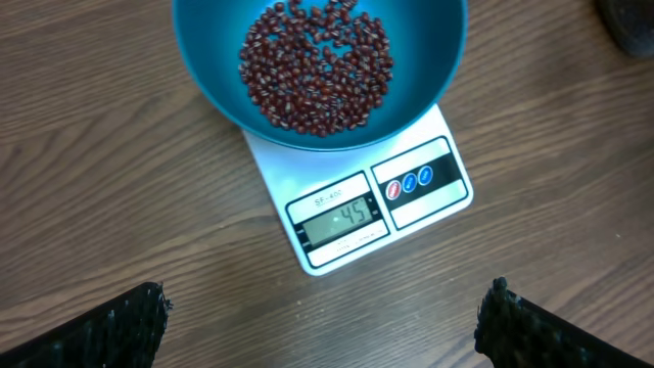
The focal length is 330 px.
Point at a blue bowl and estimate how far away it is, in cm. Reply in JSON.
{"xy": [425, 24], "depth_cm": 22.9}
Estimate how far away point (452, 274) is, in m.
0.279
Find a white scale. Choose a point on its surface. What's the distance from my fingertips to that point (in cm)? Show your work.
Where the fingertips would meet: pixel (324, 302), depth ~ 9.5 cm
White scale: pixel (358, 197), depth ~ 26.1 cm
Forward = object depth - fingertip depth = 26.1 - 9.5 = 16.6 cm
Right of the fingertips ~ 2.4 cm
Down from the fingertips ~ -2.4 cm
Straight-line distance = sqrt(forward**2 + right**2 + down**2) = sqrt(16.6**2 + 2.4**2 + (-2.4)**2) = 16.9 cm
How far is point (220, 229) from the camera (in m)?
0.269
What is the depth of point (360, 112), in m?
0.242
